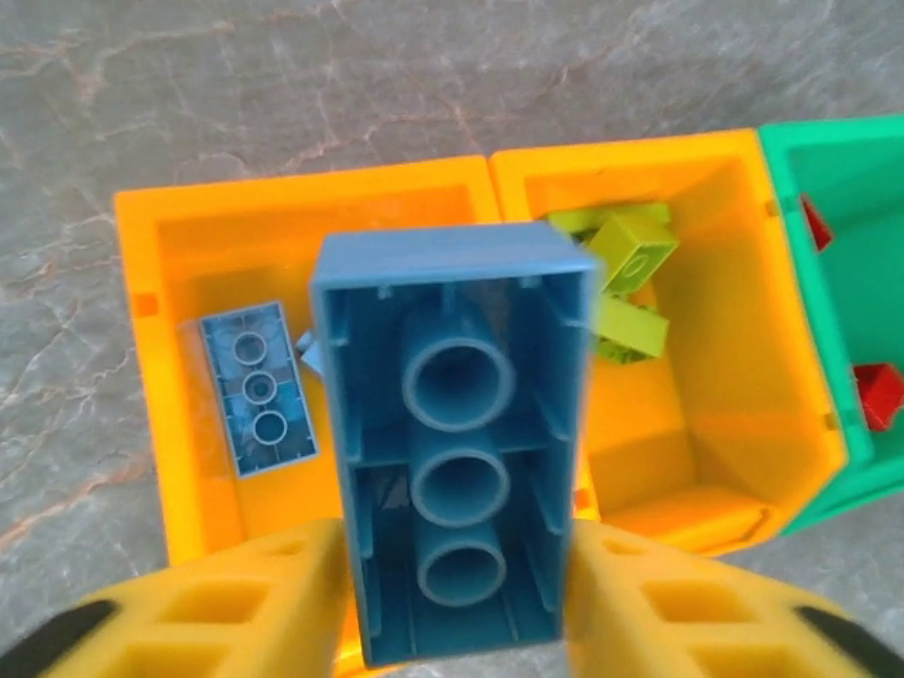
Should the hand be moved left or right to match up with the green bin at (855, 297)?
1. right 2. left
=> 1
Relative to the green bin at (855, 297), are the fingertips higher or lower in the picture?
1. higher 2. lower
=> 2
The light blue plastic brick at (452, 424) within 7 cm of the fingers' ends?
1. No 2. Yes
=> 2
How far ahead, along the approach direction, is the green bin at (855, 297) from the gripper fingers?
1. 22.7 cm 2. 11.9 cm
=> 1
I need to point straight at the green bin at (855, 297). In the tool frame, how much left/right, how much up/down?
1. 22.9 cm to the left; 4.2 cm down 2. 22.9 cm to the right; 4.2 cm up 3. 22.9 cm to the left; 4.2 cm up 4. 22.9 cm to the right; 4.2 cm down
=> 4
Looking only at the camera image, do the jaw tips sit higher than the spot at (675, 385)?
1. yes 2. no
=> 2
